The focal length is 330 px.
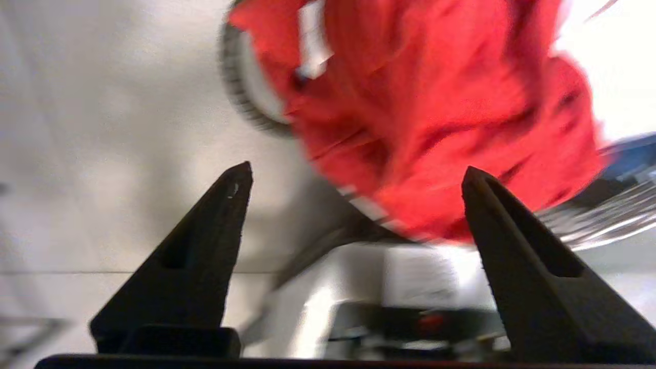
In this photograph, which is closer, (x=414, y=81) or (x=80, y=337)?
(x=414, y=81)

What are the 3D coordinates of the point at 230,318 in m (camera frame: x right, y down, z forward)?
(-0.239, 0.329, 0.829)

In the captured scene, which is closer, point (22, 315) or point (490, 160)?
point (490, 160)

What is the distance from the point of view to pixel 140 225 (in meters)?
0.760

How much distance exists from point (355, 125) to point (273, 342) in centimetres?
41.1

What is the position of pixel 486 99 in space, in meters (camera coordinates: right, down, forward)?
(0.100, -0.055, 0.206)

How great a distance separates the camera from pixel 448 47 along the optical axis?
19.0cm

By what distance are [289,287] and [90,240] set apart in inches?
23.90

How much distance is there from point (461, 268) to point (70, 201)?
32.58 inches

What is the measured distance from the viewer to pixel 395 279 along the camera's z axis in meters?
0.426

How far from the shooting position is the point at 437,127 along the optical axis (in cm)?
21.3

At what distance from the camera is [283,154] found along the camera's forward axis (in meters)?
0.654

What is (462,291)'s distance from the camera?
42.1 centimetres

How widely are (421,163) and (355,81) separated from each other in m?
0.070

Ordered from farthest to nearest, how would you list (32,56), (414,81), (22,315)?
(22,315), (32,56), (414,81)

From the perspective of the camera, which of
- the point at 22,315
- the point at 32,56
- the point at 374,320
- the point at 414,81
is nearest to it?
the point at 414,81

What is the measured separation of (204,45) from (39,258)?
2.325 ft

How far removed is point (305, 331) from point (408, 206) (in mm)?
310

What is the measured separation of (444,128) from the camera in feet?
0.707

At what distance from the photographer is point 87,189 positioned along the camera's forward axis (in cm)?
73.7

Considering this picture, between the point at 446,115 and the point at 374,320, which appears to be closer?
the point at 446,115

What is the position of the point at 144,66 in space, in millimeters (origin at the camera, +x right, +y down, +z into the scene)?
(-339, -225, 619)

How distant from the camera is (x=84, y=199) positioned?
748 mm
